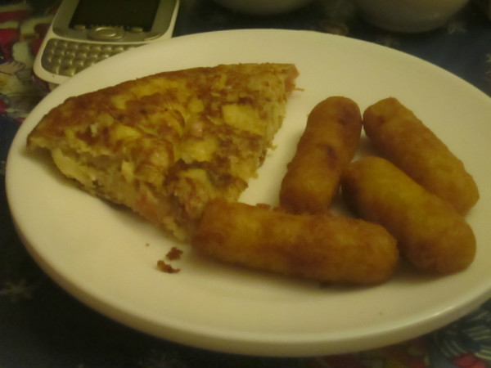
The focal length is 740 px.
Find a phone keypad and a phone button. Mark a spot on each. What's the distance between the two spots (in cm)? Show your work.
Phone keypad: at (76, 55), depth ≈ 35.2 cm
Phone button: at (106, 33), depth ≈ 36.2 cm
Offset in the image plane ≈ 1.7 cm
Depth offset = 36.2 - 35.2 = 1.0 cm
Total distance = √(offset in the image plane² + depth offset²) = √(1.7² + 1.0²) = 2.0 cm
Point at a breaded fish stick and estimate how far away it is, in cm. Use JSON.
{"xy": [296, 244], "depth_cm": 25.3}
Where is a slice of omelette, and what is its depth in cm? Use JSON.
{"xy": [169, 137], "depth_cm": 29.0}
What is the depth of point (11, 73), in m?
0.374
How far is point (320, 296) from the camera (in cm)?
25.2
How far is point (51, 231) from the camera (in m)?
0.259
